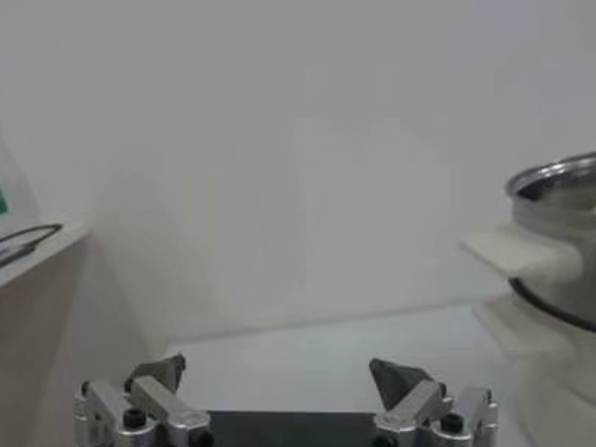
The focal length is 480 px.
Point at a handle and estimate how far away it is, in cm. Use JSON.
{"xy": [524, 254], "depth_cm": 31.0}
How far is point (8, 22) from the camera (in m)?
0.657
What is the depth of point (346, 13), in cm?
61.0
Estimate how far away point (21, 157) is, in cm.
70.7
